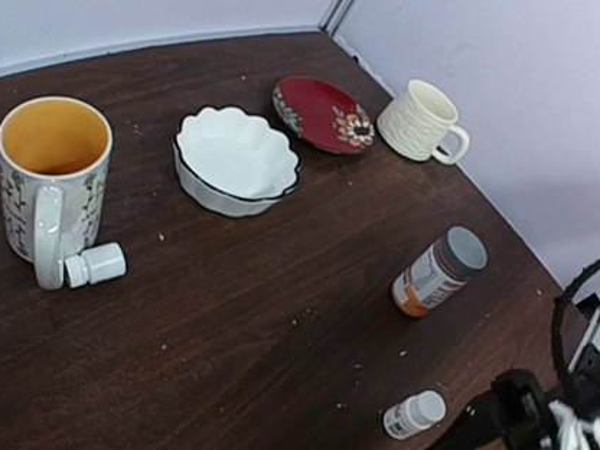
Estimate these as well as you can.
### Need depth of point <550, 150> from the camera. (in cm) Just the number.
71

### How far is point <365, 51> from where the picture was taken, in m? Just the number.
0.90

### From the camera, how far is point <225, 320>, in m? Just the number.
0.43

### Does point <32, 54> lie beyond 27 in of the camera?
No

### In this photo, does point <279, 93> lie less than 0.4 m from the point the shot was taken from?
No

